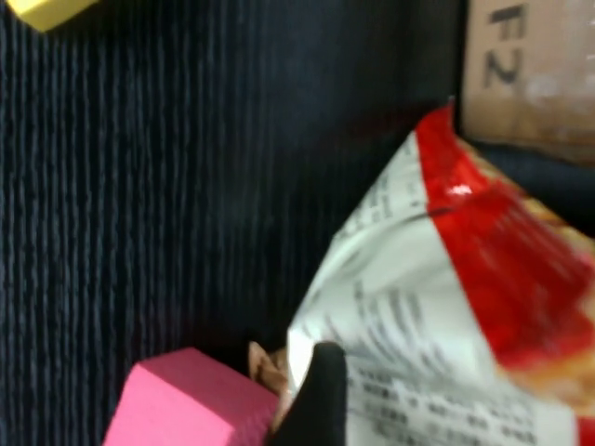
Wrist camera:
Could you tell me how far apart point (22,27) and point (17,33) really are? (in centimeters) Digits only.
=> 0.3
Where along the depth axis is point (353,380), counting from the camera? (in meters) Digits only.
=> 0.124
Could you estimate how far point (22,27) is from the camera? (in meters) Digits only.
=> 0.166
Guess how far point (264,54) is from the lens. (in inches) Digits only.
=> 7.4
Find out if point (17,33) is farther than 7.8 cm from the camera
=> Yes
